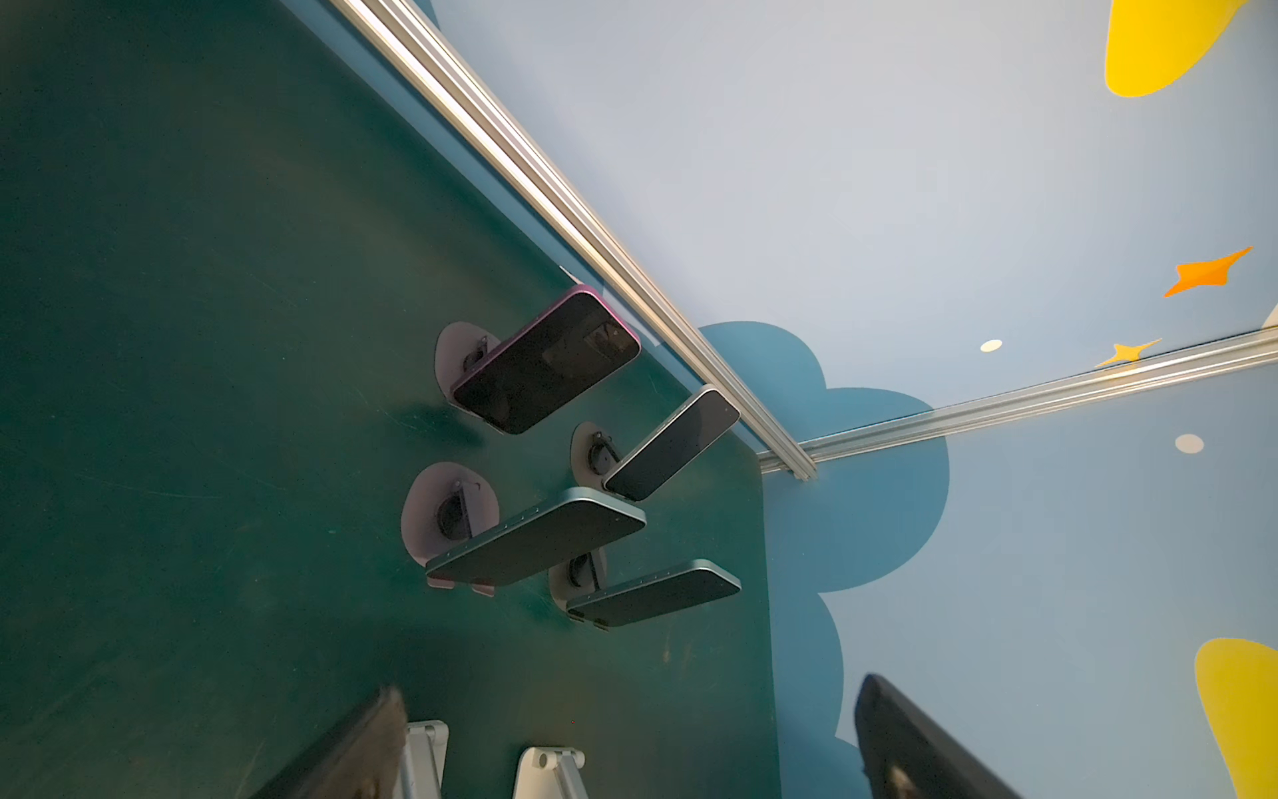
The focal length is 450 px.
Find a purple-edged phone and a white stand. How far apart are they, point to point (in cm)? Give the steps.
Purple-edged phone: at (574, 345), depth ≈ 32.2 cm
White stand: at (543, 761), depth ≈ 35.9 cm
Difference across the image ≈ 30.5 cm
Depth difference = 35.9 − 32.2 = 3.7 cm
Total distance = √(difference across the image² + depth difference²) = √(30.5² + 3.7²) = 30.7 cm
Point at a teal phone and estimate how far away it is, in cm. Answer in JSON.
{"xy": [583, 520], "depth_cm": 26.4}
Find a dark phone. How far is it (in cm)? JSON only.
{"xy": [689, 584], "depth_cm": 35.4}
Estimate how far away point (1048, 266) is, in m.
0.51
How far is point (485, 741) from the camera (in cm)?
34.0
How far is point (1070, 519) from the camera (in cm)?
64.4
